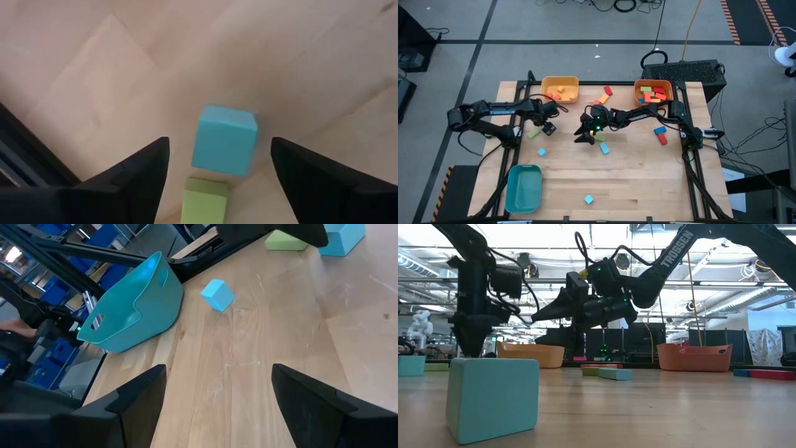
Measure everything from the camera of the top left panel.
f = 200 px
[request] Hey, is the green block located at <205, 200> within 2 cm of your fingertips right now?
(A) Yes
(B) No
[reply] B
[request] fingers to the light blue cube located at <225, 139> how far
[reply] 0.9 cm
